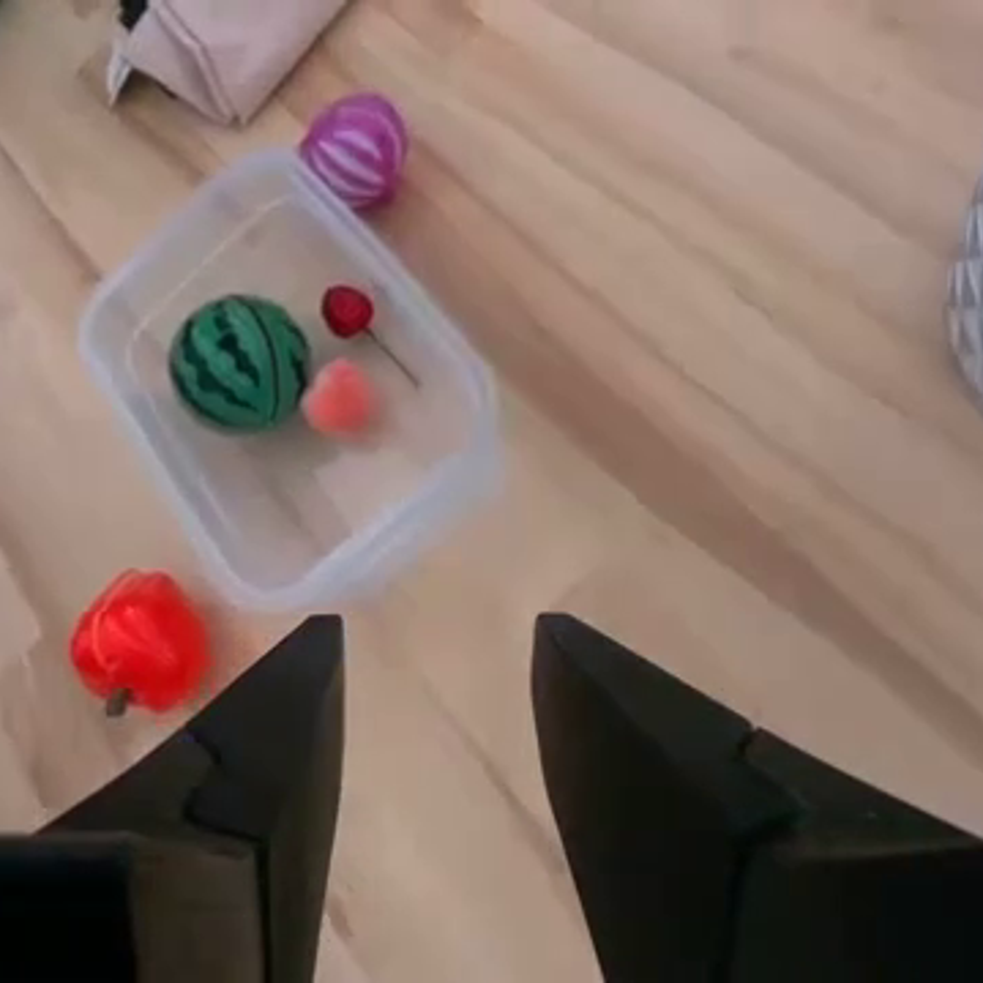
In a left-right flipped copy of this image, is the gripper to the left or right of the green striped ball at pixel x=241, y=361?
Left.
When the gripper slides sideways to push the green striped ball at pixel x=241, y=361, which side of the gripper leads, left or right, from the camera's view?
Left.
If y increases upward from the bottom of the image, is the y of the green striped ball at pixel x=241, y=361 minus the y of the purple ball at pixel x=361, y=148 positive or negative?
Negative.
